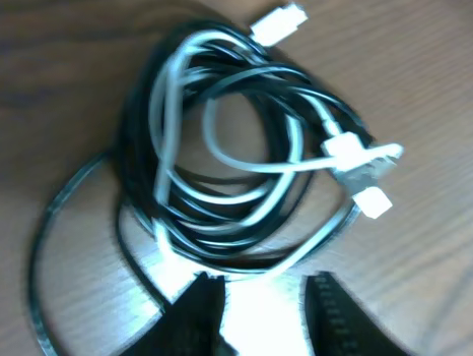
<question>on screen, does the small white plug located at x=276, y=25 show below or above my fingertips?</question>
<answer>In the image, the small white plug located at x=276, y=25 is above the fingertips.</answer>
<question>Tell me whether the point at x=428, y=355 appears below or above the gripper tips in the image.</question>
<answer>In the image, the point at x=428, y=355 is below the gripper tips.</answer>
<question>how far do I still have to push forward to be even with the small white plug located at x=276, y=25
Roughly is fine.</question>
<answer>10 cm more.</answer>
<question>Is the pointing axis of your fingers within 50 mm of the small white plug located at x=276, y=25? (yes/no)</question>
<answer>no</answer>
